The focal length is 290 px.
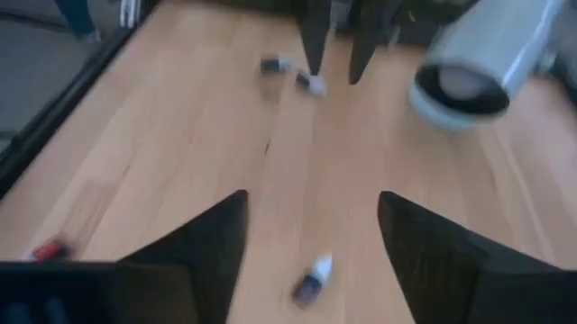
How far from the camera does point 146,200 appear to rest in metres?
0.29

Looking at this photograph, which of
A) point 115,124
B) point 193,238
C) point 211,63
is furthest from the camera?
point 211,63

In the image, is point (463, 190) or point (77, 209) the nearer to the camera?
point (77, 209)

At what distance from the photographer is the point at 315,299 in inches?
10.06

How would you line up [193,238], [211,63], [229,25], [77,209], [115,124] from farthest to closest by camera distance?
1. [229,25]
2. [211,63]
3. [115,124]
4. [77,209]
5. [193,238]

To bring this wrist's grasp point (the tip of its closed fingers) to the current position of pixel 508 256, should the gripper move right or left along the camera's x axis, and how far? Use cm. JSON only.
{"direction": "right", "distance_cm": 3.6}

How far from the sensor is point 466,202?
34.2cm

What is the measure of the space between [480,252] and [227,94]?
364 millimetres

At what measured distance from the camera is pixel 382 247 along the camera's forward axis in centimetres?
29.3

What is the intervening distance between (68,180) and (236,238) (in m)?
0.28

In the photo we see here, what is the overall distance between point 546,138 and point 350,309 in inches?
16.19

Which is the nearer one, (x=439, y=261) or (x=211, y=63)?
(x=439, y=261)

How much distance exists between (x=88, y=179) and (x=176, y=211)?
95 millimetres

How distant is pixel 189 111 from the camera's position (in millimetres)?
361

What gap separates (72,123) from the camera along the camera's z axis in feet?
1.07

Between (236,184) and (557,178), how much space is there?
0.42 meters

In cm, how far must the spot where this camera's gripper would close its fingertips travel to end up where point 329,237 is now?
19.4

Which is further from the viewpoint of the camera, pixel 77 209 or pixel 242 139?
pixel 242 139

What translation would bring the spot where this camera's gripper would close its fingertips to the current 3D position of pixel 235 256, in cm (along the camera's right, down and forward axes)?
(-2.6, 0.9, -2.2)

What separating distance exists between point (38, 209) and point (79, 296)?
0.31 m

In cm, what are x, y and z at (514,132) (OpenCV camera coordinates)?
(33.4, -4.3, 42.9)

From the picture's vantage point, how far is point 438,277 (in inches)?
2.80

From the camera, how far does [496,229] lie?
32.7 centimetres

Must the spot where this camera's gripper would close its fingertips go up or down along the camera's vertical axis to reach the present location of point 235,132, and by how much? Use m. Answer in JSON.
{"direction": "up", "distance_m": 0.054}

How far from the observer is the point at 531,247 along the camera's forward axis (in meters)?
0.32

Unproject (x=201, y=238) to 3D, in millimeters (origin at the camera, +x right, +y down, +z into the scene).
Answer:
(-20, 18, 69)

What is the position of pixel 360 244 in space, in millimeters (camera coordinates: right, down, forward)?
(72, 82, 292)
